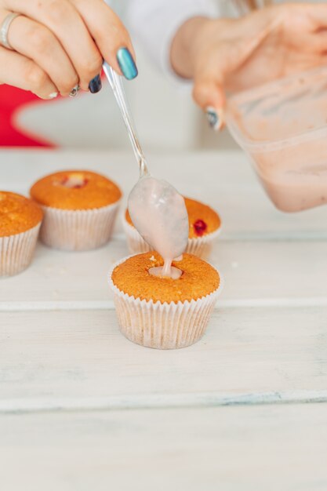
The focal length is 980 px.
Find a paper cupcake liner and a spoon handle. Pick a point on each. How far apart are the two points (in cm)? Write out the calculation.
Paper cupcake liner: pixel (162, 318), depth ≈ 60.5 cm
Spoon handle: pixel (125, 115), depth ≈ 62.7 cm
Offset in the image plane ≈ 13.1 cm
Depth offset = 62.7 − 60.5 = 2.2 cm
Distance = √(offset in the image plane² + depth offset²) = √(13.1² + 2.2²) = 13.3 cm
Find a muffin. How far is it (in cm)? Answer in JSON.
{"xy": [164, 300], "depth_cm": 59.8}
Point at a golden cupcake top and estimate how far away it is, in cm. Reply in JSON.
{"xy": [165, 287], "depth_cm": 60.3}
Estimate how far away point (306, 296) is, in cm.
67.5
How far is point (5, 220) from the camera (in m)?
0.674
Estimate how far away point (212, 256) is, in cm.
73.1
